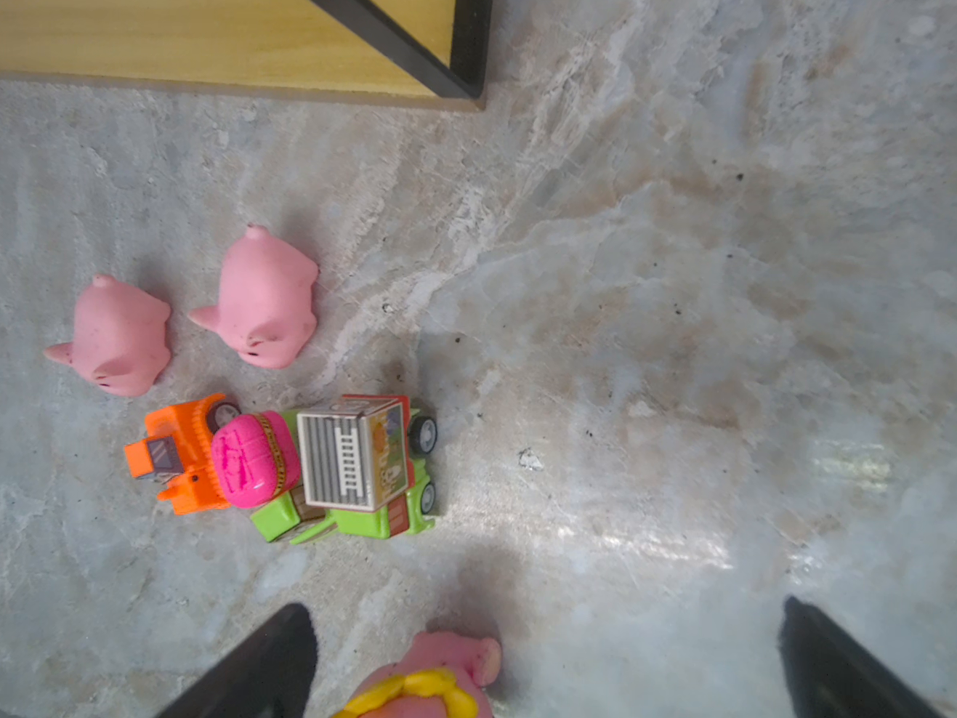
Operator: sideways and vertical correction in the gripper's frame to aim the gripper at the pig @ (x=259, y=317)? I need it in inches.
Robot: left 3.9 inches and up 0.8 inches
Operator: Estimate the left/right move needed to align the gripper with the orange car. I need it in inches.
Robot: left 5.6 inches
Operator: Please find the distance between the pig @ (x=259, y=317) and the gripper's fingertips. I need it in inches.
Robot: 5.5 inches
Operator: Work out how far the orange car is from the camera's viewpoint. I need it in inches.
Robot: 7.4 inches
